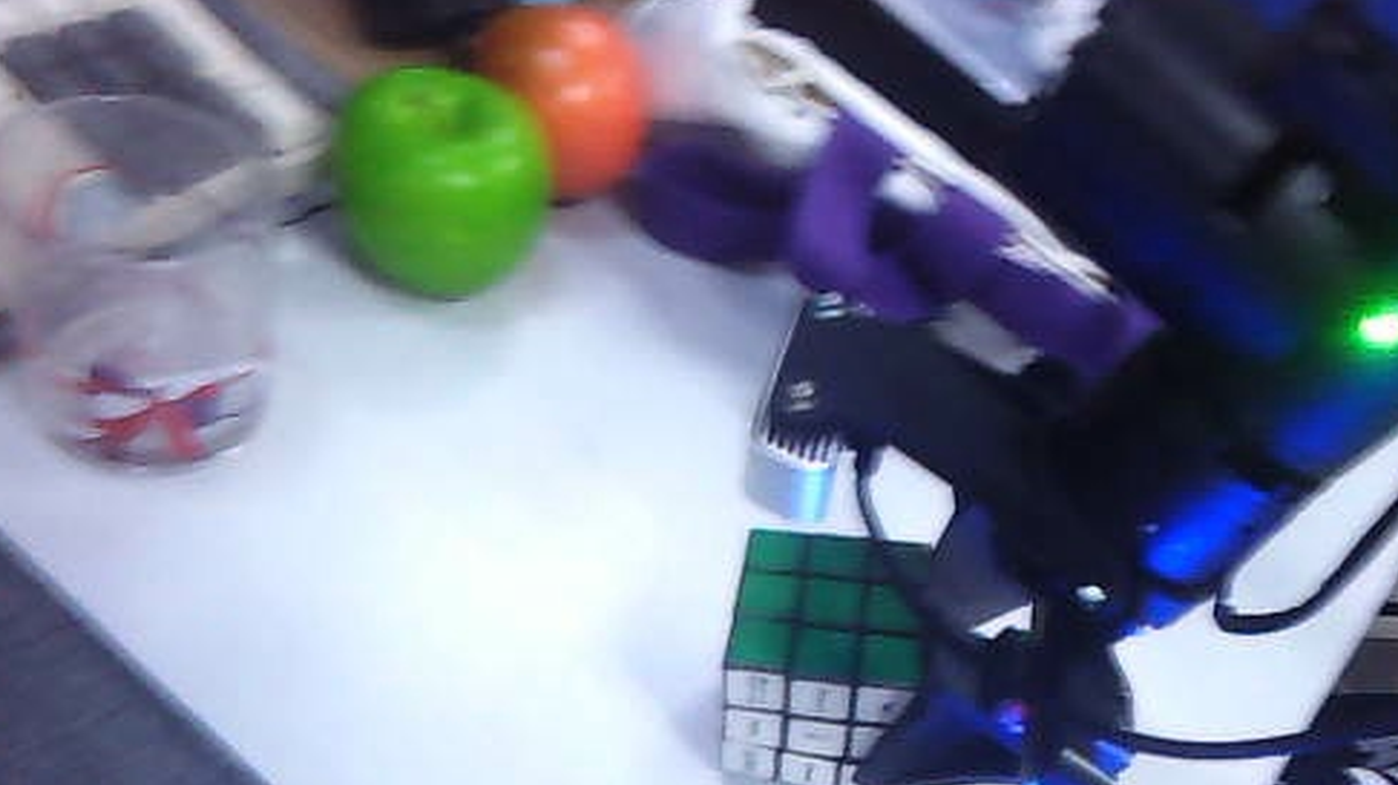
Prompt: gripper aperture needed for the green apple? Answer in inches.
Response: Approx. 3.0 inches.

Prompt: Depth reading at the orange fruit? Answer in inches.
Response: Approx. 20.6 inches.

